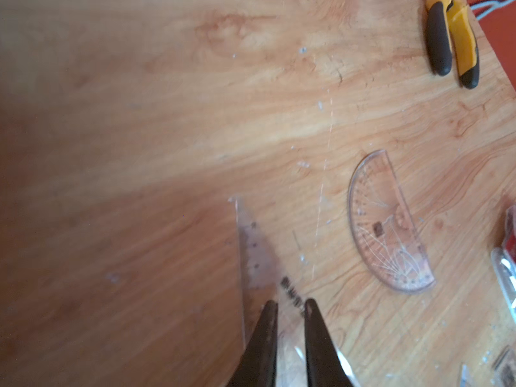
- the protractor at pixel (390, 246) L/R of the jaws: Right
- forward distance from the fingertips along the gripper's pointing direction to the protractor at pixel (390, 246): 5.4 cm
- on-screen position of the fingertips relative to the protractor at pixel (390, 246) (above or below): Below
